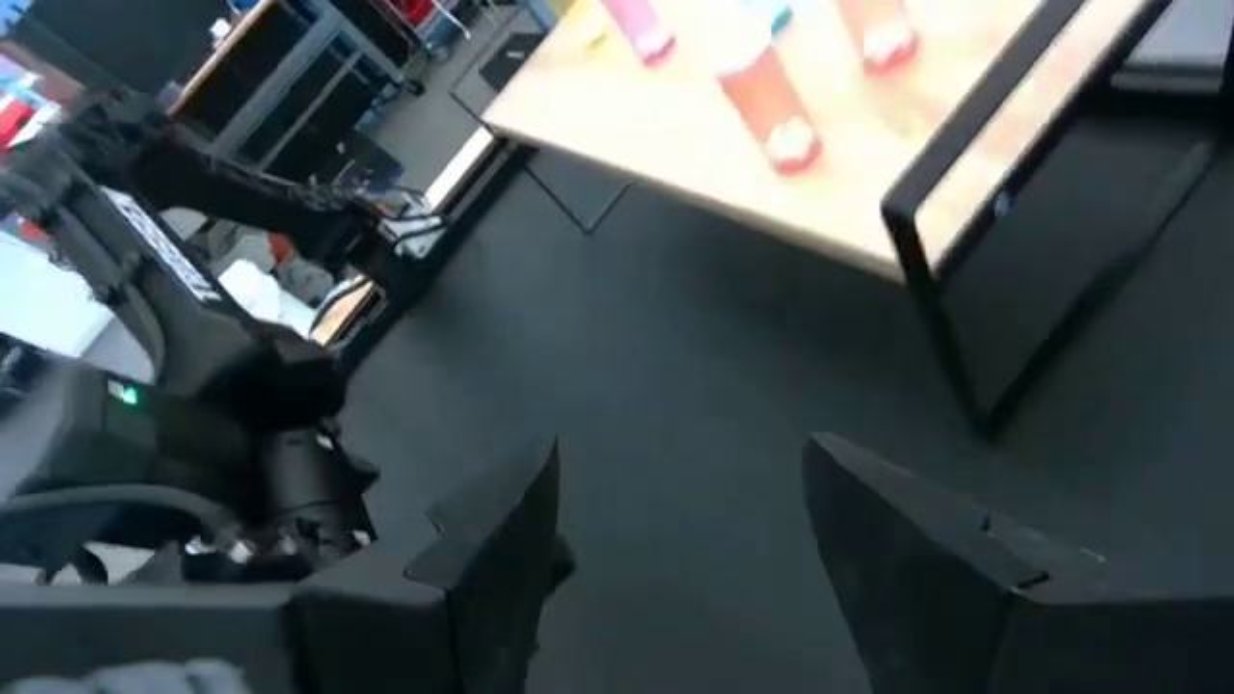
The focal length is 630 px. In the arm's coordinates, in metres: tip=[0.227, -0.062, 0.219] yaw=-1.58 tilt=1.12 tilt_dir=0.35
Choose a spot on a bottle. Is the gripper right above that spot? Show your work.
Bottle: pixel (648, 31)
Where the gripper would land: (970, 659)
Error right in the image ≈ -0.043 m
Error up in the image ≈ 0.315 m
Image right, in the arm's axes = (cos(yaw), sin(yaw)) = (cos(-1.58), sin(-1.58)) = (-0.009, -1.000)
Image up, in the arm's axes = (-sin(yaw), cos(yaw)) = (1.000, -0.009)
Move = error right × image right + error up × image up = -0.043 × (-0.009, -1.000) + 0.315 × (1.000, -0.009) = (0.315, 0.040) m
Goal = tip + move = (0.227, -0.062) + (0.315, 0.040) = (0.542, -0.022) m
Distance to move = √(0.315² + 0.040²) = 0.318 m
Lined up (within 0.02 m)? 0.318 ≥ 0.02, so no
